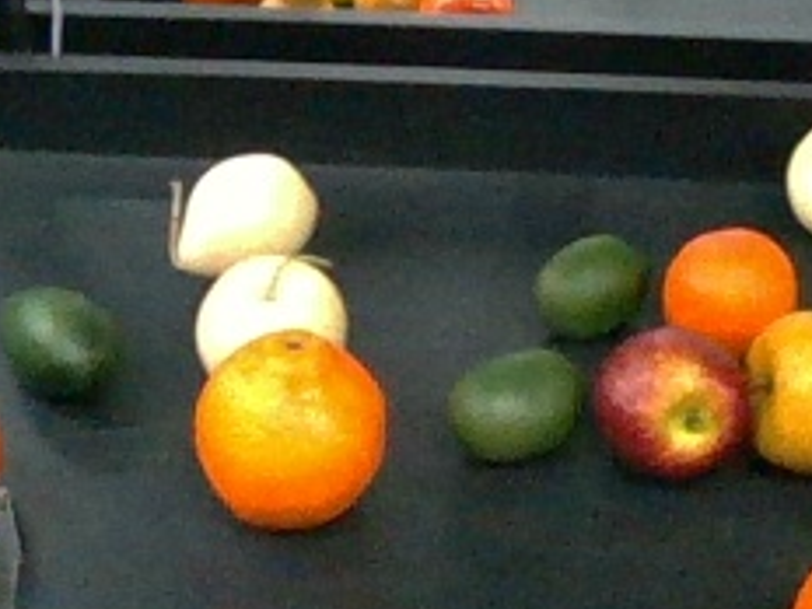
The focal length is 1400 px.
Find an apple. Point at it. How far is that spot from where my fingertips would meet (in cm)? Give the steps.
Where the fingertips would meet: pixel (567, 543), depth ~ 10.0 cm
Apple: pixel (673, 407), depth ~ 73.5 cm
Ahead = object depth - fingertip depth = 73.5 - 10.0 = 63.5 cm
Right of the fingertips ~ 10.5 cm
Down from the fingertips ~ 7.1 cm
Straight-line distance = sqrt(ahead**2 + right**2 + down**2) = sqrt(63.5**2 + 10.5**2 + 7.1**2) = 64.8 cm
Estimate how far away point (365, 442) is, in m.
0.70
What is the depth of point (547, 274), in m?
0.87
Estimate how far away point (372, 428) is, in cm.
70.9
